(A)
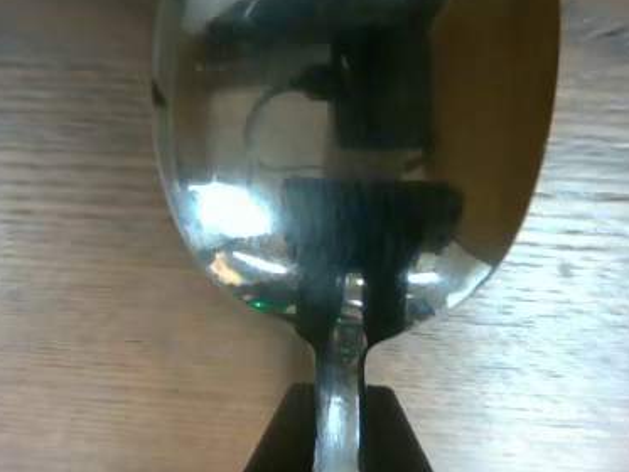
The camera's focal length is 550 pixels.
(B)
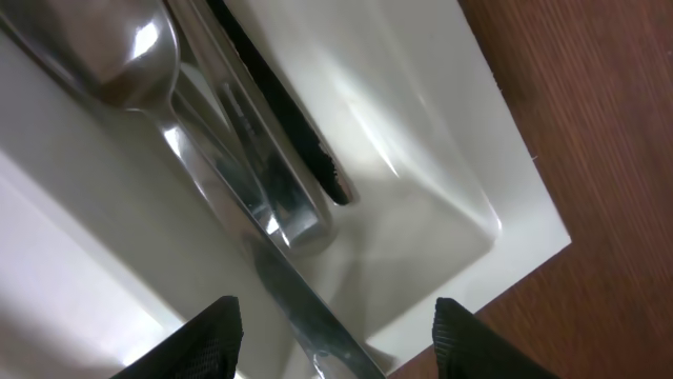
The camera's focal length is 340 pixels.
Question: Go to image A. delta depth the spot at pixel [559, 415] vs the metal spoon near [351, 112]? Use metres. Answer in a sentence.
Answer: The spot at pixel [559, 415] sits 0.047 metres further back.

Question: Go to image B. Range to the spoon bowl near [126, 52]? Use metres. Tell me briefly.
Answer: Roughly 0.099 metres.

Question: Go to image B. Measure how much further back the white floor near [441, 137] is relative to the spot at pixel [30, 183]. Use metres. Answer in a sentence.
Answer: I'd say 0.048 metres.

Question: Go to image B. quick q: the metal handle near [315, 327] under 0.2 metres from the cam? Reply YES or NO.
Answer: YES

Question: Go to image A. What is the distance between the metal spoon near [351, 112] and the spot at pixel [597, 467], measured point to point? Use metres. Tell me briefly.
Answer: roughly 0.103 metres

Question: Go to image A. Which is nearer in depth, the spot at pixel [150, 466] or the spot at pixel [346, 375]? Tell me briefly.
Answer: the spot at pixel [346, 375]

